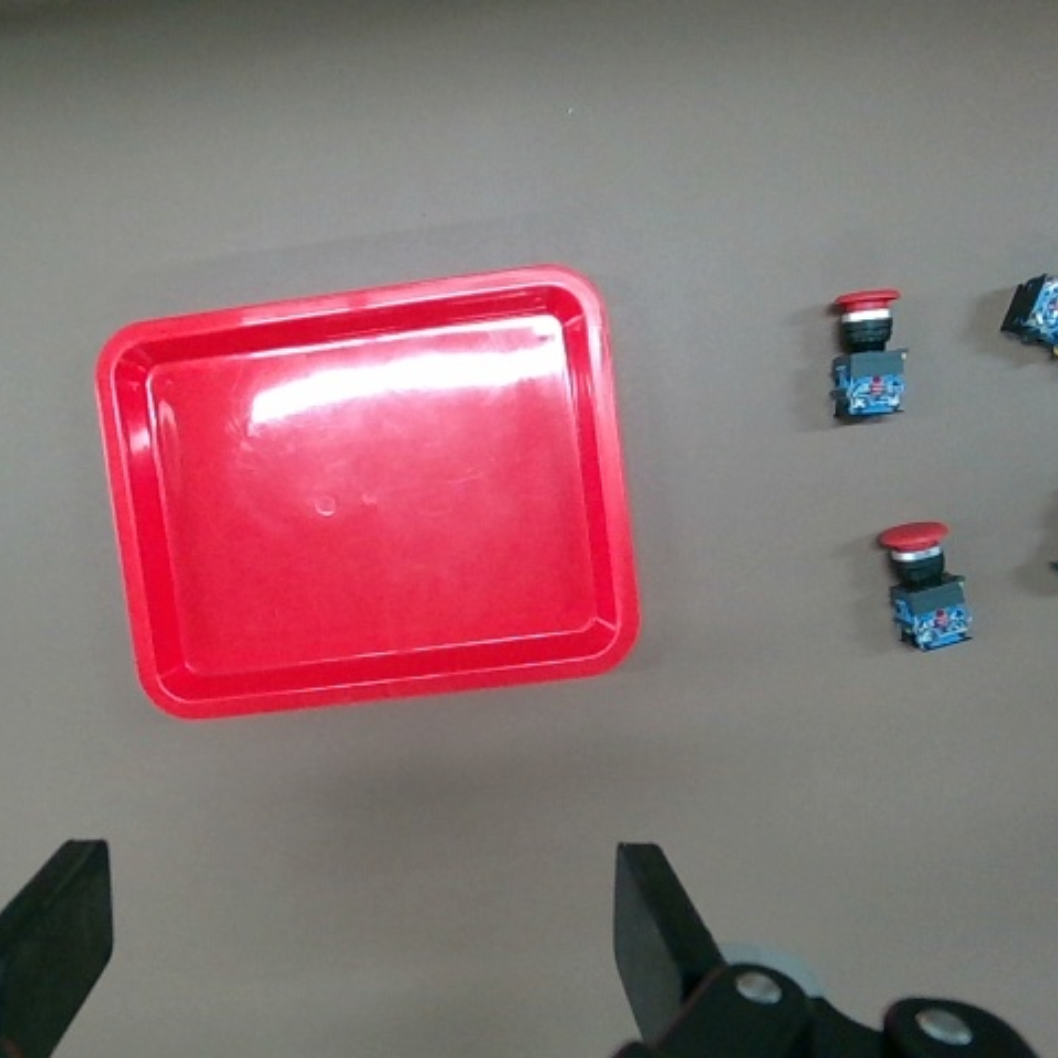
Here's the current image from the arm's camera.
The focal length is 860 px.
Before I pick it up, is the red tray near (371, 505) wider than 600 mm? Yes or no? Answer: no
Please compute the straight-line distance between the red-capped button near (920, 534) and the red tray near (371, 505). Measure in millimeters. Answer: 355 mm or so.
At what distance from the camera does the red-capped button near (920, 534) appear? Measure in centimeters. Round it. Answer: Looks like 54 cm.
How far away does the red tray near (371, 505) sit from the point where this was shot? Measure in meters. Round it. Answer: 0.58 m or so.
